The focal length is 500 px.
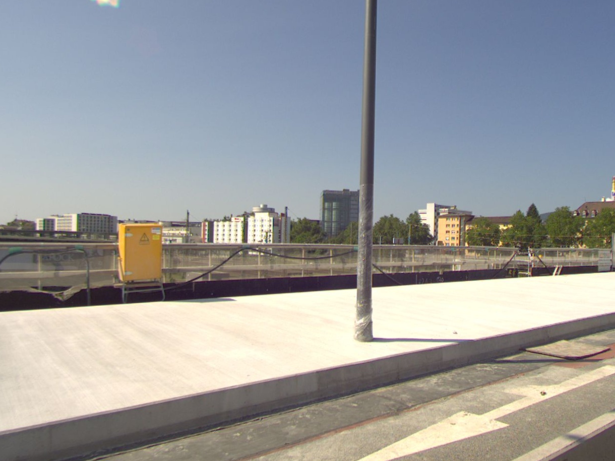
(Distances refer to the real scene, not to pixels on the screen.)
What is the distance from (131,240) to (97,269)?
0.87 m

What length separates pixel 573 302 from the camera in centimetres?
1076

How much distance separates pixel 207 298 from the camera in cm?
1001

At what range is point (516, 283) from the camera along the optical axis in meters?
14.5

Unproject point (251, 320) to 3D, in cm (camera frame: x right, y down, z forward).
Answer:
(-86, 134, 776)

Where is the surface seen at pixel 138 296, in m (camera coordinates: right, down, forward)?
(-3.33, 1.27, 10.12)

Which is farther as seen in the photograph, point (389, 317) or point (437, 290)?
point (437, 290)

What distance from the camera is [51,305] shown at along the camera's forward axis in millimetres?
9220

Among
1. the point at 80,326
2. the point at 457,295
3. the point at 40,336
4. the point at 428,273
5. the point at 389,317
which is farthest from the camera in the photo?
the point at 428,273

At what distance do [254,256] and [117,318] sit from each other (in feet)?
14.3

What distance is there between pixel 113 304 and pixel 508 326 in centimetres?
673

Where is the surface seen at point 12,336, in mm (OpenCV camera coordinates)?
(-3648, 1264, 6414)

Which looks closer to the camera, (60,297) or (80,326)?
(80,326)

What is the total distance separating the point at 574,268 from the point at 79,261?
20234 mm

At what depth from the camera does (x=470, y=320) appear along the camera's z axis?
323 inches

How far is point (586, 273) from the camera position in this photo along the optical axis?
19.6 metres

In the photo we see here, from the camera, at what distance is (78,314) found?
8.05m

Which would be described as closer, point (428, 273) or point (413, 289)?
point (413, 289)

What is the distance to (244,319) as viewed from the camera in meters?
7.84

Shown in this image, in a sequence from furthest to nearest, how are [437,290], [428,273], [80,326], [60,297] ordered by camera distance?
[428,273] > [437,290] > [60,297] > [80,326]

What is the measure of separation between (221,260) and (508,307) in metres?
6.14

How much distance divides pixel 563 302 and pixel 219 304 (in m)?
7.49

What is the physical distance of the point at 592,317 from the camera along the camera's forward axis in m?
9.08
